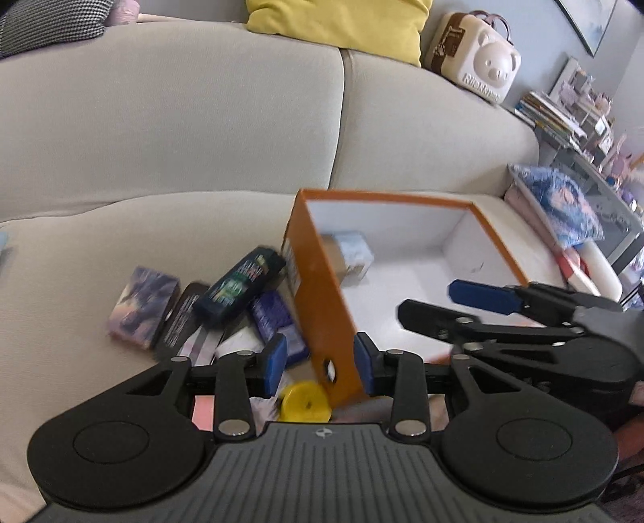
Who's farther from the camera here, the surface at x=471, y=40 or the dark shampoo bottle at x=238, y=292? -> the surface at x=471, y=40
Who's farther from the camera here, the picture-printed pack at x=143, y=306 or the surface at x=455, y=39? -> the surface at x=455, y=39
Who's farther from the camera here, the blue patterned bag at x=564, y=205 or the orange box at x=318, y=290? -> the blue patterned bag
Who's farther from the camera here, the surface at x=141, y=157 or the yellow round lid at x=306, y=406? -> the surface at x=141, y=157
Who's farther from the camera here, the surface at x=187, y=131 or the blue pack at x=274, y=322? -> the surface at x=187, y=131
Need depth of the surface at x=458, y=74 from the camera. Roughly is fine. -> ~20 inches
